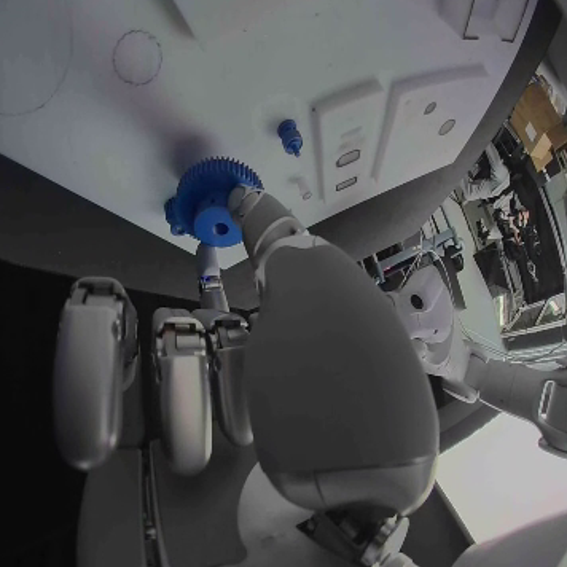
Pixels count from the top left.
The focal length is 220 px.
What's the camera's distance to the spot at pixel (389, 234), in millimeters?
About 508 mm from the camera.
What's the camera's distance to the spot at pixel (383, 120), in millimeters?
About 154 mm from the camera.
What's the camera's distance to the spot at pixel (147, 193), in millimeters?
About 132 mm from the camera.
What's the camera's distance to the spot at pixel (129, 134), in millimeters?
About 89 mm from the camera.
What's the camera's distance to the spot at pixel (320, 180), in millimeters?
About 198 mm from the camera.
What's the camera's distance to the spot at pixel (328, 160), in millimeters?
About 169 mm from the camera.
